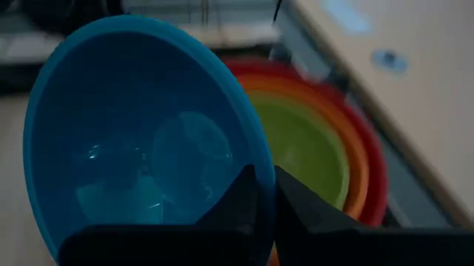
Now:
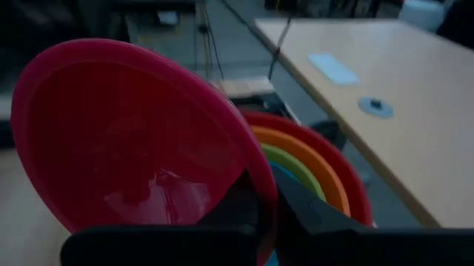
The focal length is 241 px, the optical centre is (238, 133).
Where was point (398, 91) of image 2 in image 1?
[414, 43]
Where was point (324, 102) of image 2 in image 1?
[334, 53]
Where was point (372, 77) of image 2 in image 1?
[387, 26]
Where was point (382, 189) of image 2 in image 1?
[389, 148]
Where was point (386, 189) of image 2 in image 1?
[393, 148]
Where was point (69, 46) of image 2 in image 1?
moved
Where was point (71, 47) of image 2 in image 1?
moved
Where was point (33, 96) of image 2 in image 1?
moved
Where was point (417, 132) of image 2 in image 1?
[430, 89]
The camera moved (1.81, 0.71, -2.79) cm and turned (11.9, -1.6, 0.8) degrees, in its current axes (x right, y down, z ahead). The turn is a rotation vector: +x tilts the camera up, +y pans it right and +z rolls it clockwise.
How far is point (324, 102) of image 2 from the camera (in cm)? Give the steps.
Same point in image 1: (334, 53)
Lens distortion: small
Corrected for the turn = (334, 53) rotated by (-11.9, 1.6, -0.8) degrees = (337, 104)
Disparity in x = 337 − 324 = 13 px
Pixels from centre = 337 − 238 = 99 px
Depth = (focal length × move right − pixels from centre × move ahead) ÷ disparity = (241 × 1.81 − 99 × (-2.79)) ÷ 13 = (436.21 − (-276.21)) ÷ 13 = 712.42 ÷ 13 = 54.8 cm
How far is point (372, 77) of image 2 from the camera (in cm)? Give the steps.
Same point in image 1: (387, 26)
Lens distortion: small
Corrected for the turn = (387, 26) rotated by (-11.9, 1.6, -0.8) degrees = (385, 78)
Disparity in x = 385 − 372 = 13 px
Pixels from centre = 385 − 238 = 147 px
Depth = (focal length × move right − pixels from centre × move ahead) ÷ disparity = (241 × 1.81 − 147 × (-2.79)) ÷ 13 = (436.21 − (-410.13)) ÷ 13 = 846.34 ÷ 13 = 65.1 cm
